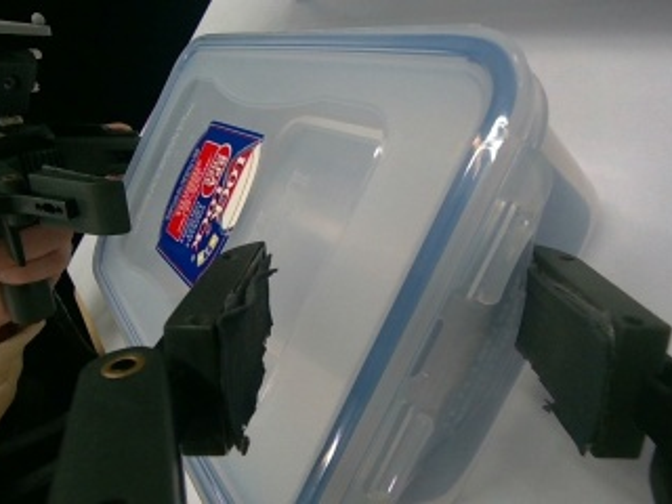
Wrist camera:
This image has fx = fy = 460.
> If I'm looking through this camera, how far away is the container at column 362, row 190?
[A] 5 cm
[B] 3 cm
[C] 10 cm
[C]
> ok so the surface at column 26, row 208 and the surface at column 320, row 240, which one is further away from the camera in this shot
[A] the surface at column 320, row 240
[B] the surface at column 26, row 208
[B]
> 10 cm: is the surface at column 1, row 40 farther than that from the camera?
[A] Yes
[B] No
[A]
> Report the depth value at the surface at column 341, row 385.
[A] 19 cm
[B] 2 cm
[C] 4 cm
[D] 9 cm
[D]
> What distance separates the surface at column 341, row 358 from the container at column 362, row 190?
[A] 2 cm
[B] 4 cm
[B]
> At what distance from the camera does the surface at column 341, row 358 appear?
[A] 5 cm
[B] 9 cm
[B]
